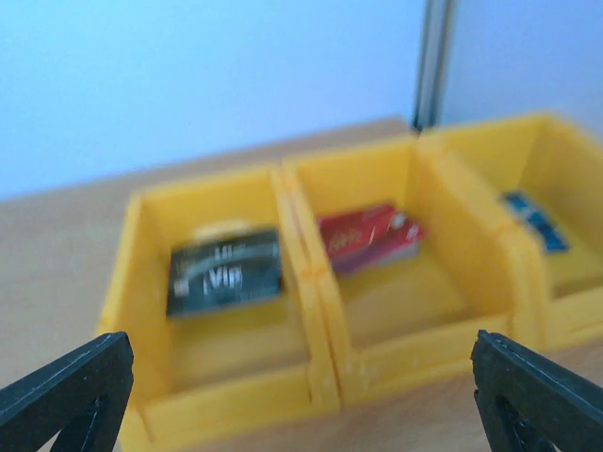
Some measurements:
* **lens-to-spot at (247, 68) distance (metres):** 0.426
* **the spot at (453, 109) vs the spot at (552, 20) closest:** spot at (552, 20)
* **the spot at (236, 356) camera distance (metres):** 0.271
